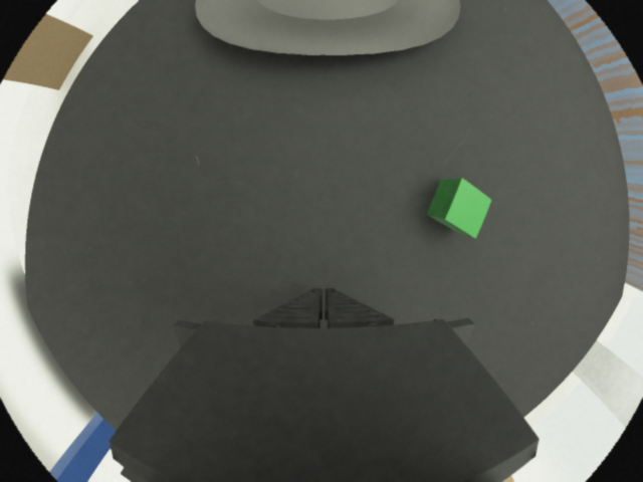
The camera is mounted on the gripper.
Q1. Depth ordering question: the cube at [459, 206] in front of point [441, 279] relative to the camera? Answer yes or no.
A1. yes

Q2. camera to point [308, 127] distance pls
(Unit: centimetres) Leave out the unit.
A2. 13.0

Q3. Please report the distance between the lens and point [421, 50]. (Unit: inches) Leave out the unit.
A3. 4.4

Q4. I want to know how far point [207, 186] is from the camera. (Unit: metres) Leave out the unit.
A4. 0.140

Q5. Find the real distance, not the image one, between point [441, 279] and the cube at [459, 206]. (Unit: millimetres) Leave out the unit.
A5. 63

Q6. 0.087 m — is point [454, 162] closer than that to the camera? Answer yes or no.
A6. no

